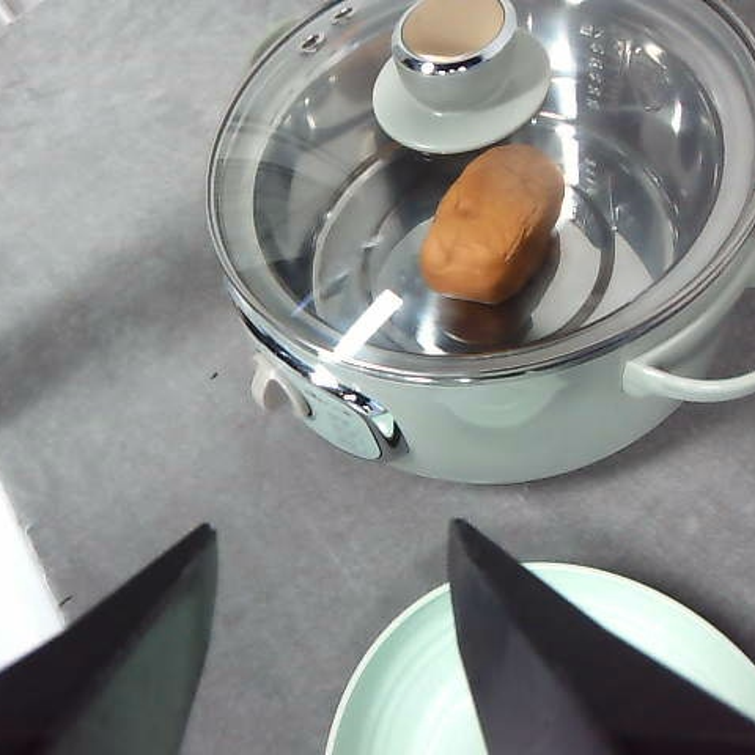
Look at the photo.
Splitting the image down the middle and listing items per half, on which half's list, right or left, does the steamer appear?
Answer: right
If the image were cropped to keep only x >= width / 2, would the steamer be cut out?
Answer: no
